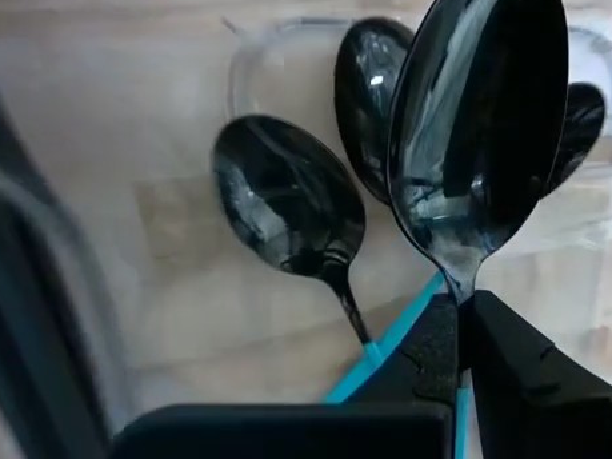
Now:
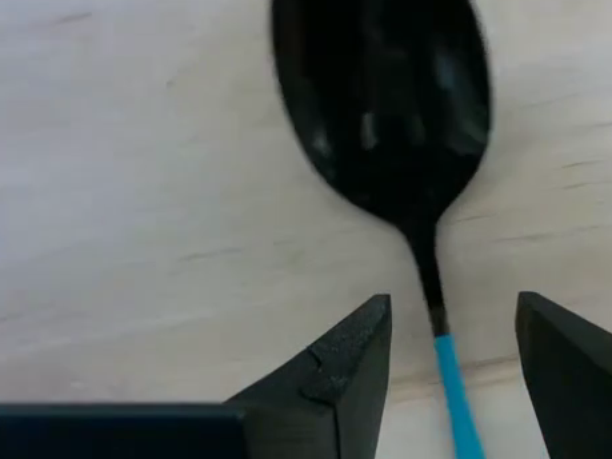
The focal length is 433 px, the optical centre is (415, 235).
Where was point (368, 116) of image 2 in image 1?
moved
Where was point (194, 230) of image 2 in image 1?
out of view
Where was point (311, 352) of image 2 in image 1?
on the gripper
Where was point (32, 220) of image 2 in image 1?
out of view
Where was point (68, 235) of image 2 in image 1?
out of view
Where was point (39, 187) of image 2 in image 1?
out of view
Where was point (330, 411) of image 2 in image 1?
on the gripper
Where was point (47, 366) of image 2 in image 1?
out of view
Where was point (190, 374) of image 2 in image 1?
out of view
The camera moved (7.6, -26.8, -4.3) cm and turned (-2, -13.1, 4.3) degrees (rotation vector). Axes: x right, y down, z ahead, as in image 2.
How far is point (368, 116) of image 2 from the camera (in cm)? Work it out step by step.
Match in image 1: it moved, so can't triangulate
Depth ≈ 9.6 cm
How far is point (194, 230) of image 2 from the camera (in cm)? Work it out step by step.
Match in image 1: out of view, so can't triangulate
Depth ≈ 11.1 cm
